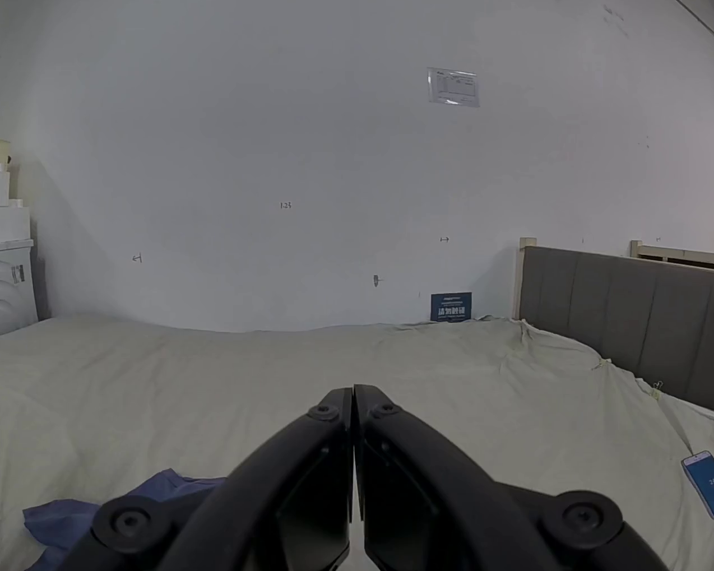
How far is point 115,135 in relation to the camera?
3.290 feet

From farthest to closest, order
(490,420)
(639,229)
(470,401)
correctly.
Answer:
(639,229) → (470,401) → (490,420)

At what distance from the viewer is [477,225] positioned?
1.209 metres

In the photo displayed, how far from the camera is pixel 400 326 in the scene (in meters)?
1.144

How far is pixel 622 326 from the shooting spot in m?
0.625

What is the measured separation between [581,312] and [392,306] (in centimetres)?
68.3

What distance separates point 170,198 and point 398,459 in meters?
1.307

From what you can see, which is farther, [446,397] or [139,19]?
[139,19]

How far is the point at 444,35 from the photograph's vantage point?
1.043 metres

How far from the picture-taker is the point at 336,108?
1.079 metres

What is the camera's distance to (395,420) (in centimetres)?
8.4

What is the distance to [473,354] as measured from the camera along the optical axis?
86.8cm

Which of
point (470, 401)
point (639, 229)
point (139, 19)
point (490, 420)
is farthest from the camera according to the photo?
point (639, 229)

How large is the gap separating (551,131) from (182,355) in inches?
67.06

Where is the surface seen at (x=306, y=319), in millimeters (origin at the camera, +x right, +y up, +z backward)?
(-191, -130, -1210)

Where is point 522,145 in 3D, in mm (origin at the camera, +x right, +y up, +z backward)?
(719, 586, -1164)

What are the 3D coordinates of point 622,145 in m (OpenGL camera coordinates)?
(1.436, 0.705, -1.203)

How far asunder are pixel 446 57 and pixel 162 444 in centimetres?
155.3

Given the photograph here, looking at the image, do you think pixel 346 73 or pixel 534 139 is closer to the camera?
pixel 346 73

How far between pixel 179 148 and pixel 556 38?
1868mm

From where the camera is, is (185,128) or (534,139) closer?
(185,128)

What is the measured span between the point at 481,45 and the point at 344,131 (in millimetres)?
764

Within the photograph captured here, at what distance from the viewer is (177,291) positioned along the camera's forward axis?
1.147m
